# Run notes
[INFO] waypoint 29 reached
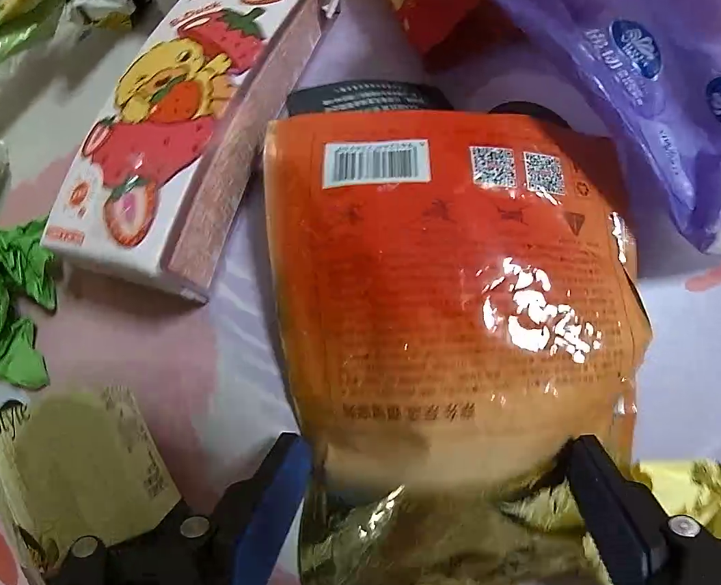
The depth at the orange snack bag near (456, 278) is 94 millimetres.
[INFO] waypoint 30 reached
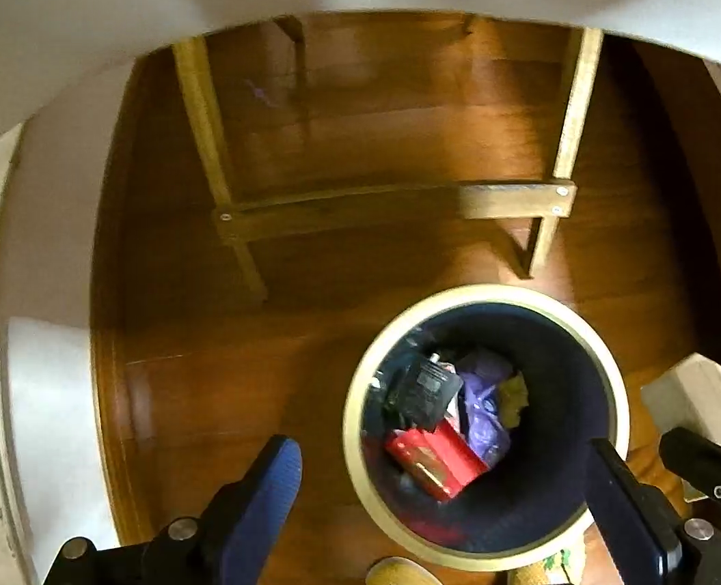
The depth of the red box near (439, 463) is 398 millimetres.
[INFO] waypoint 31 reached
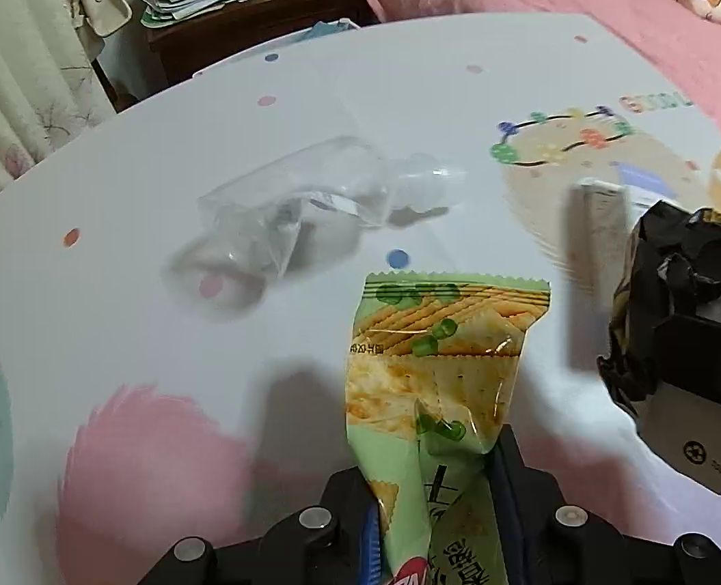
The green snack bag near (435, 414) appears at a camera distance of 96 millimetres.
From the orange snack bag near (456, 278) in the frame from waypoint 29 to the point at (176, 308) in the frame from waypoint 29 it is 82 millimetres.
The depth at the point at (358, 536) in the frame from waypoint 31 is 72 millimetres.
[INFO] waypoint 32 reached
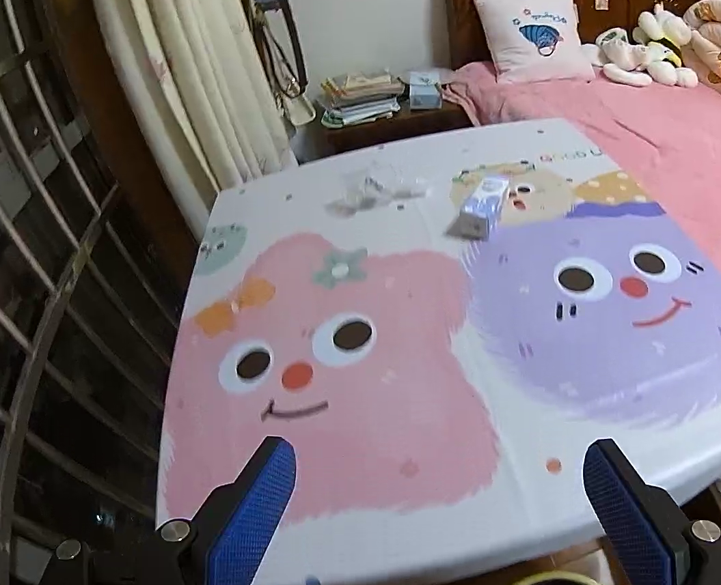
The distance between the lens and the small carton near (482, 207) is 533 millimetres.
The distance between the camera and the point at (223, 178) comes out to 952 millimetres.
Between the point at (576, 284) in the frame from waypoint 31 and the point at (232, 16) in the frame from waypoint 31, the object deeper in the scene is the point at (232, 16) in the frame from waypoint 31.
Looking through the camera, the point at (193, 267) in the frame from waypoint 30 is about 591 millimetres away.
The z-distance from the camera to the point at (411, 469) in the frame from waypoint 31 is 92 millimetres.
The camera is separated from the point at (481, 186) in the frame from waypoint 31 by 205 millimetres.
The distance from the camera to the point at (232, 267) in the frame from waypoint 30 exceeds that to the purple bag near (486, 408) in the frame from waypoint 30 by 162 millimetres.
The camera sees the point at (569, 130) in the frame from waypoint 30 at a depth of 391 millimetres.
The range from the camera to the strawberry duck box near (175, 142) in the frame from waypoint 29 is 98 millimetres.
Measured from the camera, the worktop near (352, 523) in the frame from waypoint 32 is 329 millimetres away.
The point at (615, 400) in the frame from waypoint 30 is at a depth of 298 millimetres.
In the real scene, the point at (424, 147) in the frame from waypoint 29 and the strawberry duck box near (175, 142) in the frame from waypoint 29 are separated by 65 millimetres, point to point.
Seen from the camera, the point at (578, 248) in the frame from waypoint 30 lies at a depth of 563 millimetres.
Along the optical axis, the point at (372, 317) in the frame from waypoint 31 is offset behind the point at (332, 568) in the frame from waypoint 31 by 40 millimetres.
